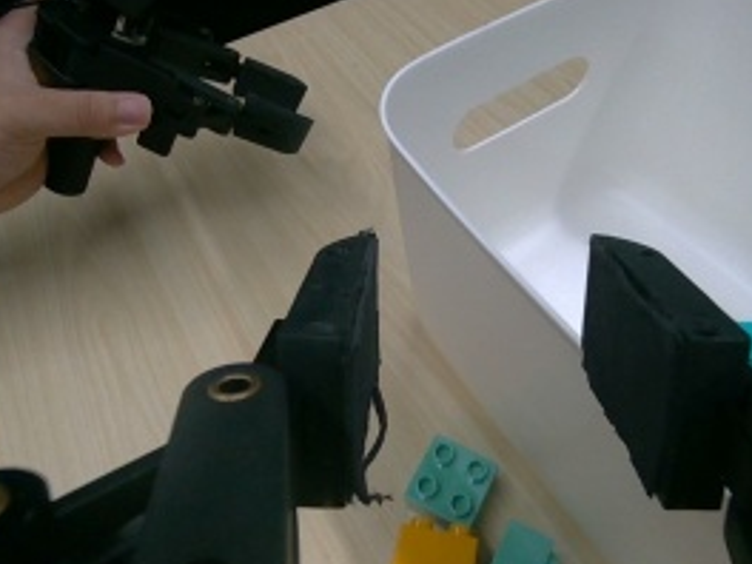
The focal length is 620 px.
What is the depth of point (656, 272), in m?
0.088
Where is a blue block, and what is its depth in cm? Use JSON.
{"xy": [454, 477], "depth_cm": 26.8}
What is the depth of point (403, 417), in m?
0.306
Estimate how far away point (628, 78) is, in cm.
32.1
